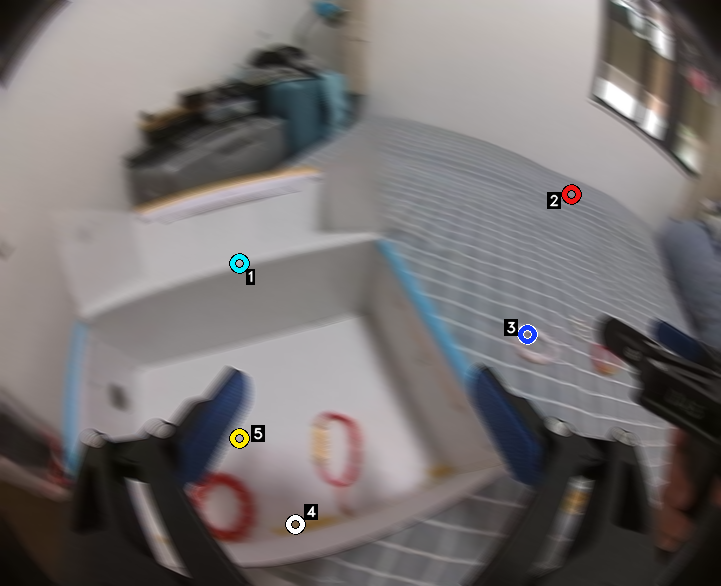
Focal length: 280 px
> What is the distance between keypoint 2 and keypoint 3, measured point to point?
About 81.9 cm
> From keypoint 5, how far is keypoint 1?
About 17.8 cm
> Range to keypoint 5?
About 24.1 cm
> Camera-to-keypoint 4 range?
About 19.1 cm
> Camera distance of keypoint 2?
About 76.7 cm
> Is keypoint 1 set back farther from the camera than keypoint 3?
No
